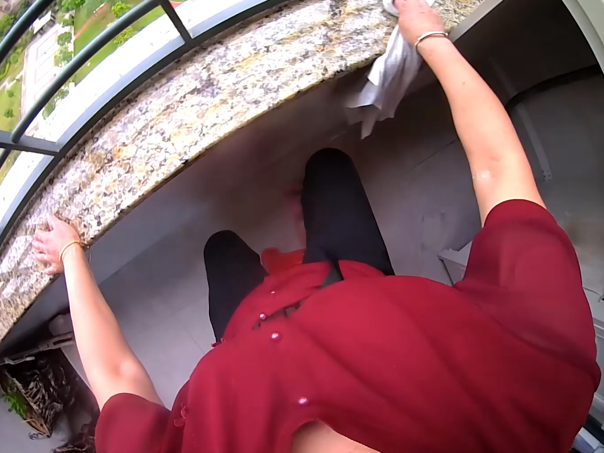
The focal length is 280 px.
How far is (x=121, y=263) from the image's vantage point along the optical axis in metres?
0.973

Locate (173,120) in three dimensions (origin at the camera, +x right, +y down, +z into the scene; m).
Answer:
(-0.196, -0.165, 0.370)

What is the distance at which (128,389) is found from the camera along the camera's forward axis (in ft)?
0.744

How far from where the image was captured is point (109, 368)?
0.755ft

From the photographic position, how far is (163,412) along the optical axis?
193mm

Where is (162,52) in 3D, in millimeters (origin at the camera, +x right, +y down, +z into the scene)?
(-211, -268, 320)

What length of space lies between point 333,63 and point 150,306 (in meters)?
1.160

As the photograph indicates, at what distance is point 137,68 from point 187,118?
12.5 cm

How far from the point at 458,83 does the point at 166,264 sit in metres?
1.120

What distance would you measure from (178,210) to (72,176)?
62.9cm

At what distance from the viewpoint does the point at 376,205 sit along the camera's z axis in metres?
1.134

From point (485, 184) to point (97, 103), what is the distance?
0.564m

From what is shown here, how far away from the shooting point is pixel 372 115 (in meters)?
0.561

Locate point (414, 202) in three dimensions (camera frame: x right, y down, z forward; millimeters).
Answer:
(466, -96, 1075)

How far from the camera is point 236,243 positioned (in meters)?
0.702

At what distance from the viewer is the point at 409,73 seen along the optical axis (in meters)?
0.407

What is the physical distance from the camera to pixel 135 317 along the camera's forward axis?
3.417ft
